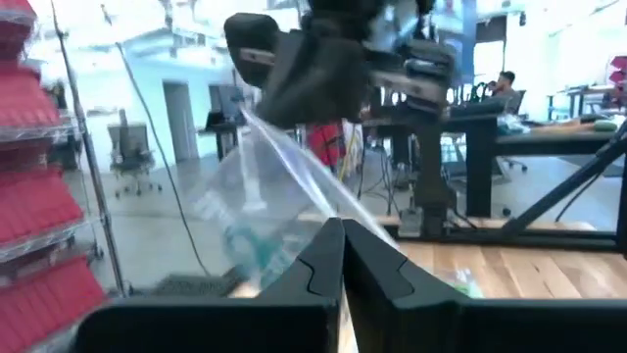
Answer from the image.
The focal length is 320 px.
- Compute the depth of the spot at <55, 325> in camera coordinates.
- 3.4 feet
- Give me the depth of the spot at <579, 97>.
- 12.5 feet
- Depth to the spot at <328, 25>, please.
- 0.7 feet
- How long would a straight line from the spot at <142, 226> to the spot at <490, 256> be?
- 11.6 feet
